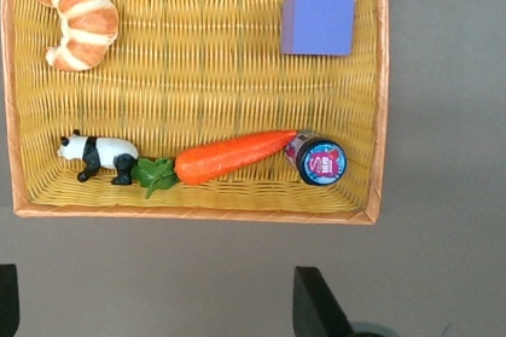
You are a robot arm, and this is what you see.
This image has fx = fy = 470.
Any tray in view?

yes

